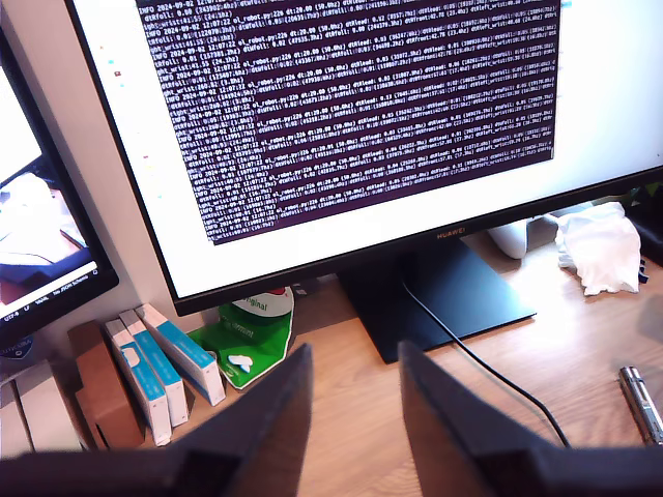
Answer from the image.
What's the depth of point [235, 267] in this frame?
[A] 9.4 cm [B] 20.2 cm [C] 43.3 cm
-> [C]
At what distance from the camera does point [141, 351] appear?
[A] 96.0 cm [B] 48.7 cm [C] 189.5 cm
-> [B]
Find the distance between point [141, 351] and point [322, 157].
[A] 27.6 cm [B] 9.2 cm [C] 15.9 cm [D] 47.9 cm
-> [A]
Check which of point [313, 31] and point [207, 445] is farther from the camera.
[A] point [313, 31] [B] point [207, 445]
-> [A]
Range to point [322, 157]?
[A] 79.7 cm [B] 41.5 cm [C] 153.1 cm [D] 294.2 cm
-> [B]
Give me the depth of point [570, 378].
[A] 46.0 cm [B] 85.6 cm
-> [A]
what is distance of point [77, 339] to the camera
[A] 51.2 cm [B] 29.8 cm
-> [A]
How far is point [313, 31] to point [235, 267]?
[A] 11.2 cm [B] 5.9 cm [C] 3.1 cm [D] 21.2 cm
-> [D]
